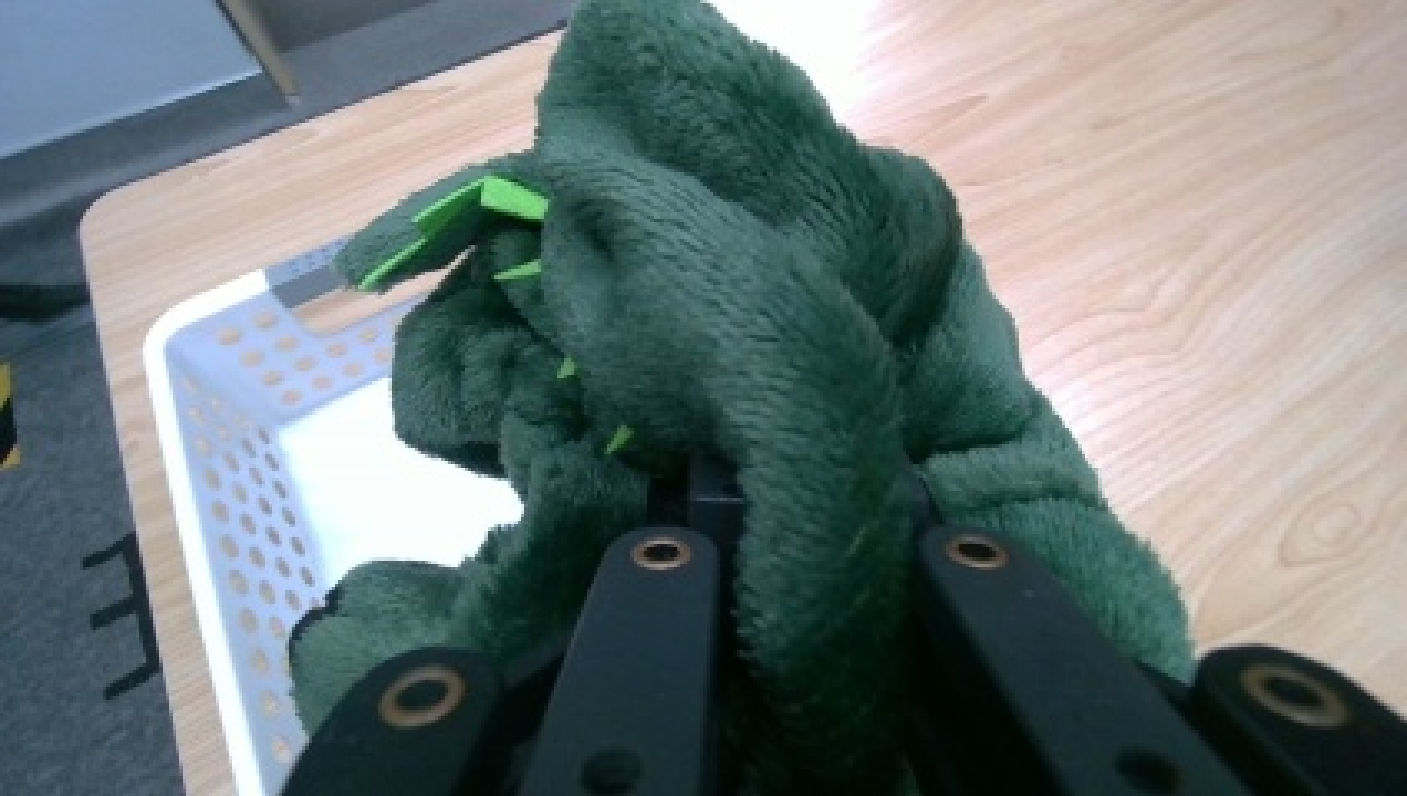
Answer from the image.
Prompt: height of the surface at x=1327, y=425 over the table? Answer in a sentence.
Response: Its height is 0.000 metres.

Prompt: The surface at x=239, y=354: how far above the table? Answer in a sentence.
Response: It's 0.051 metres up.

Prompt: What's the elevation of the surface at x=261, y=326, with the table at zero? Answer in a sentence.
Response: Its height is 0.059 metres.

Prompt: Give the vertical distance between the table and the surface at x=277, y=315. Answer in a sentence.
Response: It's 0.062 metres up.

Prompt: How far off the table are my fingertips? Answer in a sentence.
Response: The tips are 0.188 metres up.

